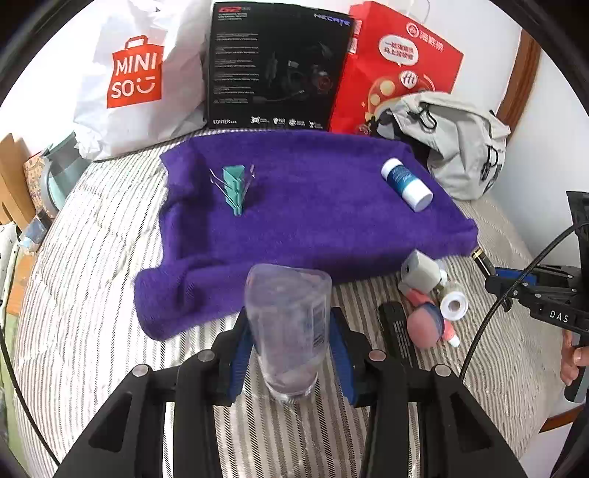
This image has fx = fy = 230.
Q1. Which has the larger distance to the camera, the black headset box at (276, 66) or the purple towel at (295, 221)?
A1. the black headset box

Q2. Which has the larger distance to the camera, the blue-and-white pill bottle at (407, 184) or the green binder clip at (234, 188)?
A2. the blue-and-white pill bottle

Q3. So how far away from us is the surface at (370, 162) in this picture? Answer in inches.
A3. 12.5 in

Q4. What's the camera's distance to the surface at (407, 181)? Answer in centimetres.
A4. 25.5 cm

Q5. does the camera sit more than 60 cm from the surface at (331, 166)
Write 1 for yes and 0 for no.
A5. 0

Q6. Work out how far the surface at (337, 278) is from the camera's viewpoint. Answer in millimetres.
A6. 175 mm

